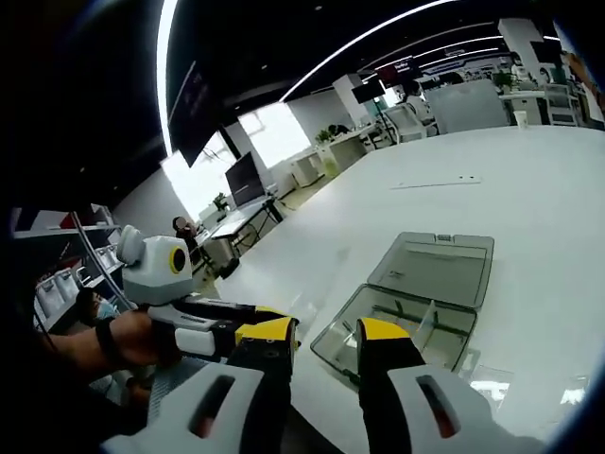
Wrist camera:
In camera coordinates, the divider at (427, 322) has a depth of 7in.
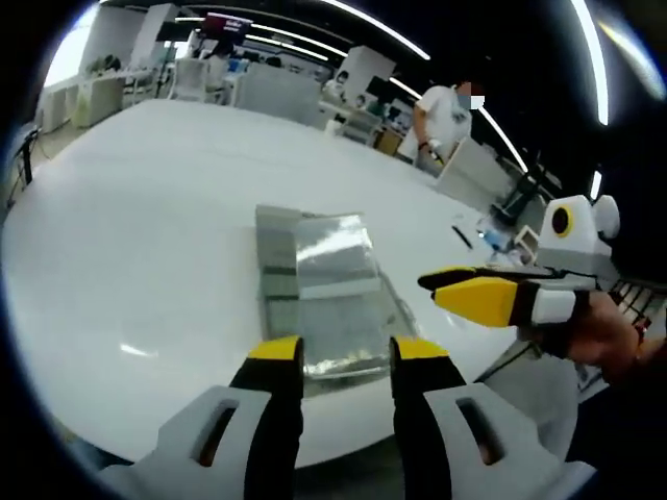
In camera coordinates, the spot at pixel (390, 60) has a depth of 150in.
